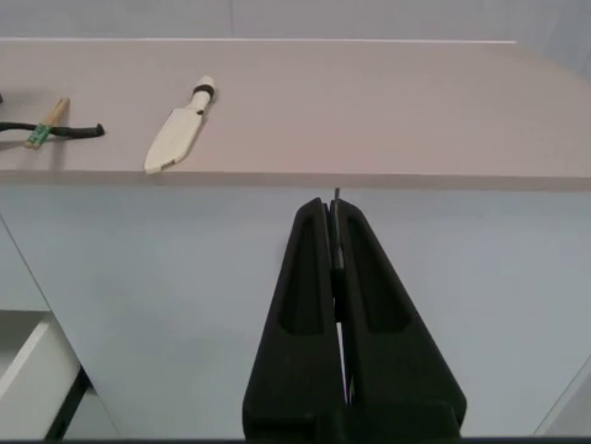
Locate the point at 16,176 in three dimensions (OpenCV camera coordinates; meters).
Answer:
(-0.302, -0.049, 0.440)

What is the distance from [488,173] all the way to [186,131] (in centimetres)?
32.6

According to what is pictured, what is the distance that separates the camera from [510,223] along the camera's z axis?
0.445 meters

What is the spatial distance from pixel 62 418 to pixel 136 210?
0.391 m

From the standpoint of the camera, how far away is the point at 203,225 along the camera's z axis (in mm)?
492

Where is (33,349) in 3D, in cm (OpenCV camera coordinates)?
(-36.5, 17.8, 56.7)

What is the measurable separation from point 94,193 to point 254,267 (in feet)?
0.697

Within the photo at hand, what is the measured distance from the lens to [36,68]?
640mm

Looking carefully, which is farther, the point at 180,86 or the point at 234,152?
the point at 180,86

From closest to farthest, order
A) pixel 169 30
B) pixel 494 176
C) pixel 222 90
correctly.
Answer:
pixel 494 176 < pixel 222 90 < pixel 169 30

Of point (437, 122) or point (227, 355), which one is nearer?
point (437, 122)

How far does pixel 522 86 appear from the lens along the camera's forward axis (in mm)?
600

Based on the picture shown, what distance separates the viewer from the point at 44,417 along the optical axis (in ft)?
1.948

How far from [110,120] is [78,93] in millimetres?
112

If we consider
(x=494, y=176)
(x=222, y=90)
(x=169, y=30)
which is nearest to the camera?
(x=494, y=176)

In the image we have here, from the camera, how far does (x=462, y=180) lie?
0.415 metres

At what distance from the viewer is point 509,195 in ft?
1.385

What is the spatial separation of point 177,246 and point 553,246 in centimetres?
45.2

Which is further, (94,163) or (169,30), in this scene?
(169,30)

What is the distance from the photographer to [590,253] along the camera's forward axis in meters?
0.473

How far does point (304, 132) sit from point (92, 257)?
0.315 m

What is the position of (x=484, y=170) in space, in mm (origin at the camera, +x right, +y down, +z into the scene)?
(195, -53, 416)

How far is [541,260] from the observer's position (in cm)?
48.1
